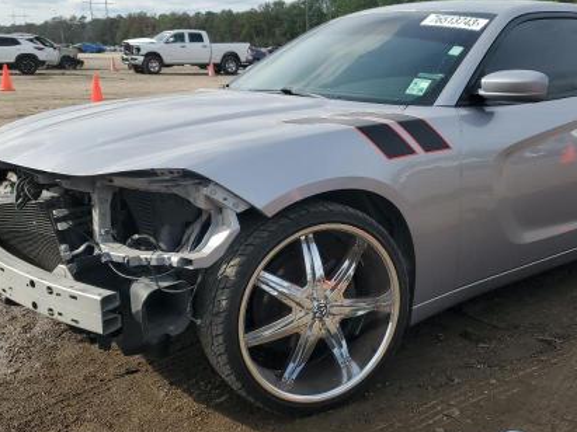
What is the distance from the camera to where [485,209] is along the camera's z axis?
3255mm

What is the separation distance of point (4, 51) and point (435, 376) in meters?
29.8

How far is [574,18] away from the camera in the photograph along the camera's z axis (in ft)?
13.1

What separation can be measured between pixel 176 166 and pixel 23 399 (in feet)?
4.34

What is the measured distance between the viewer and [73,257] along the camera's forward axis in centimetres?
273

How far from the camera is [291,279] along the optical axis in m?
2.88

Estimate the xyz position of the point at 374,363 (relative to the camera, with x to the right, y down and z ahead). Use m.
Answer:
(0.35, 0.60, 3.00)

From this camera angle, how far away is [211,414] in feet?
9.73

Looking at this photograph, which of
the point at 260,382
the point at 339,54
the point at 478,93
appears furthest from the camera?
the point at 339,54

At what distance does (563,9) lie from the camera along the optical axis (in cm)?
400

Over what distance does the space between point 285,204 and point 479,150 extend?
1050mm

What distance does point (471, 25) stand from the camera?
3.55m

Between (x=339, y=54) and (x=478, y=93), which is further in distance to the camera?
(x=339, y=54)

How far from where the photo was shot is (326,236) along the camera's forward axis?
2922mm

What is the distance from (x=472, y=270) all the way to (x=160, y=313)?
1468 millimetres

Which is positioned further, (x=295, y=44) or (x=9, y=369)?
(x=295, y=44)

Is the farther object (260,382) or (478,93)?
(478,93)

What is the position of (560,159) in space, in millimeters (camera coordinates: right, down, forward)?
(1342, -280, 3562)

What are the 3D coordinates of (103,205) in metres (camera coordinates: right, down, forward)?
(-0.66, -0.04, 2.75)

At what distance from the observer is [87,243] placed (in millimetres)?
2781

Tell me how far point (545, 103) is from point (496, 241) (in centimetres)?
78

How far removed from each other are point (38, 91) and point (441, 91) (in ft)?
60.9

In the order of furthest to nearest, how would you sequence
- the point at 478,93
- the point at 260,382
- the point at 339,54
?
1. the point at 339,54
2. the point at 478,93
3. the point at 260,382
